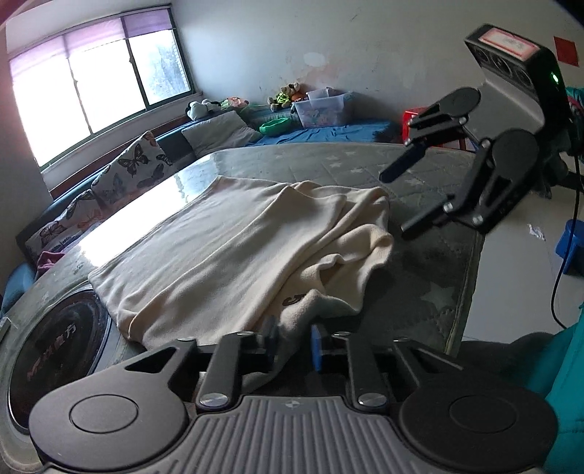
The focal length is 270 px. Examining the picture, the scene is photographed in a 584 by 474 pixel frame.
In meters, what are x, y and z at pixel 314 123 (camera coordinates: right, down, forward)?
(0.168, -1.087, 2.022)

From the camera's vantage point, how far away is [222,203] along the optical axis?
38.2 centimetres

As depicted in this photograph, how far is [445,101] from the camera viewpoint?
0.201m

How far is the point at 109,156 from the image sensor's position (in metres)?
1.904

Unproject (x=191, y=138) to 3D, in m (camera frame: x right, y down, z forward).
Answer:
(-0.862, -0.992, 2.021)

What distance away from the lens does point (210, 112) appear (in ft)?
7.278

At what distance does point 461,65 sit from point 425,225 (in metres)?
2.016

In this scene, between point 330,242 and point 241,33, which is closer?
point 330,242

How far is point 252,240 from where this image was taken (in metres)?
0.255

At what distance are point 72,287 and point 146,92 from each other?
302.5 cm

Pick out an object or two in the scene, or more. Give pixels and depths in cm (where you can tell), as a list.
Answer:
- cream garment [233,248]: 25.0 cm
- round black cooktop [62,350]
- clear storage bin [321,109]
- grey glass-topped table [328,160]

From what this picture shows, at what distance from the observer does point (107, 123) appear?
6.816 feet

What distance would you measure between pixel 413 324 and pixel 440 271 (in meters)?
0.060

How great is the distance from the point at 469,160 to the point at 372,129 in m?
1.527

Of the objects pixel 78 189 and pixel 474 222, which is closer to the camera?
pixel 474 222

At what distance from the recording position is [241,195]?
0.387 m

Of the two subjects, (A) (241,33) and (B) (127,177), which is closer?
(B) (127,177)

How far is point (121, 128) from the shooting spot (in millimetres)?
2112
